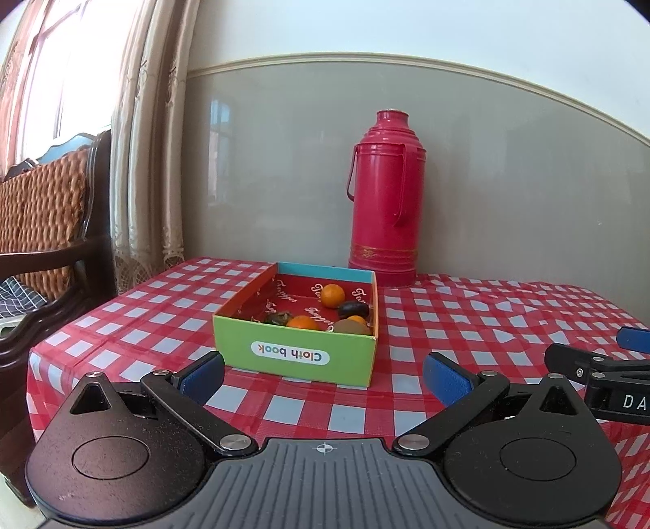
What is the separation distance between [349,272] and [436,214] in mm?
337

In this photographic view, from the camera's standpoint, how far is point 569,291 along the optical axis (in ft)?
2.023

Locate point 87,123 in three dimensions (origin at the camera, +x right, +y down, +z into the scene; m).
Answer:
(-0.958, -0.636, 0.820)

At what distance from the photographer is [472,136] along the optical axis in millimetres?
623

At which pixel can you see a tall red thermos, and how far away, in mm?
[385,199], 550 mm

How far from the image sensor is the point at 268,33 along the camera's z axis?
0.615 m

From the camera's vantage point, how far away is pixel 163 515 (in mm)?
35

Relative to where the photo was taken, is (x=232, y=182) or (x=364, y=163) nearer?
(x=364, y=163)

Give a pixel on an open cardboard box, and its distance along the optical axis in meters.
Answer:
[296, 357], 0.286 meters

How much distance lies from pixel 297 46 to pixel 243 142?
304 millimetres

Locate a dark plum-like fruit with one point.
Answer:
(353, 309)

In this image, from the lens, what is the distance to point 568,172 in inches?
23.35

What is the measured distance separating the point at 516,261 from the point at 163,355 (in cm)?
80.1

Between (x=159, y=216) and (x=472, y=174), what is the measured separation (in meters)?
0.809

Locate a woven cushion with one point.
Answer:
(45, 219)

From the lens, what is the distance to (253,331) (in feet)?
0.934

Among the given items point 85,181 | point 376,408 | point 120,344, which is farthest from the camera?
point 85,181

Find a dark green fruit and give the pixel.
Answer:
[278, 318]

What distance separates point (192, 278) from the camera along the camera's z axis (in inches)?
22.70

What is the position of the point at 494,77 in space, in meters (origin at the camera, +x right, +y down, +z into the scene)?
(0.441, -0.527, 0.560)

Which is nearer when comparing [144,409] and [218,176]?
[144,409]

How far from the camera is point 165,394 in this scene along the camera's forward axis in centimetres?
7.7
